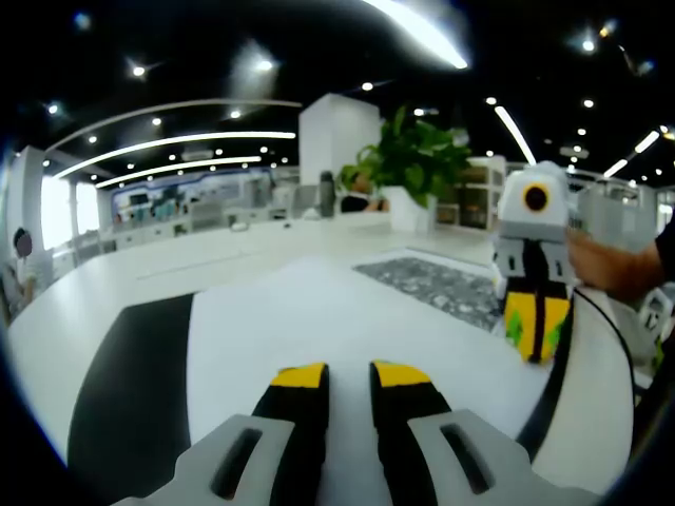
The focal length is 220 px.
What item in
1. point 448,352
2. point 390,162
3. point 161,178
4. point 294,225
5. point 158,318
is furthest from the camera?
point 161,178

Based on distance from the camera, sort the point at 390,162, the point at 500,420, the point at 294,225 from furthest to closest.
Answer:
the point at 294,225, the point at 390,162, the point at 500,420

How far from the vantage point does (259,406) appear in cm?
6.3

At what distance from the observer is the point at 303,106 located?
3.336 meters

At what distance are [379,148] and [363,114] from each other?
10.743 feet

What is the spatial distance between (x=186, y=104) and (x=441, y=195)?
172.90 inches

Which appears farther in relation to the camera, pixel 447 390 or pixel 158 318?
pixel 158 318

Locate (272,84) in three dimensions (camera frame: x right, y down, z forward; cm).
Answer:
(-118.6, -275.8, 263.8)

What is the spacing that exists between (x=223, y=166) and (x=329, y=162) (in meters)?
3.133

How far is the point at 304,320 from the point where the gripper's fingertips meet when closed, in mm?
70

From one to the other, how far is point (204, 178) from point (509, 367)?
5720mm

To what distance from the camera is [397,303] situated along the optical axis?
208mm

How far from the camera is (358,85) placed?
2.748 m

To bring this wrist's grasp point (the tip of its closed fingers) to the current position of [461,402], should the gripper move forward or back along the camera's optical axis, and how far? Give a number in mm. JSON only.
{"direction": "back", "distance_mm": 34}

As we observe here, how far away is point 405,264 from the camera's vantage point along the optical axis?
0.328 metres

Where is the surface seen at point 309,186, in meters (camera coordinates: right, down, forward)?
(-0.489, -0.939, 2.791)

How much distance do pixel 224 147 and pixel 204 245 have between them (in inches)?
205.13

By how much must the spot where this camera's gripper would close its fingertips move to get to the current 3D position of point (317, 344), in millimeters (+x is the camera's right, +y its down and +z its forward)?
(-19, 11, 29)

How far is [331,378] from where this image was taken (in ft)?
0.393

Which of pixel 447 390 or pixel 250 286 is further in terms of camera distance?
pixel 250 286

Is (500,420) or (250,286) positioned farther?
(250,286)

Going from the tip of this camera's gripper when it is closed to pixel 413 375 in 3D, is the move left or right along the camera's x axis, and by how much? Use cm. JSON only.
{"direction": "right", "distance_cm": 3.1}

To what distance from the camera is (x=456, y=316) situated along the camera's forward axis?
0.173m

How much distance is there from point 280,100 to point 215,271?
4.070 m

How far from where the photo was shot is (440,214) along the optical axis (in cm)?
70.5

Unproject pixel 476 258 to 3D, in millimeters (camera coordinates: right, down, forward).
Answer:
(219, 1, 338)

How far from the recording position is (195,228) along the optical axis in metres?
1.907
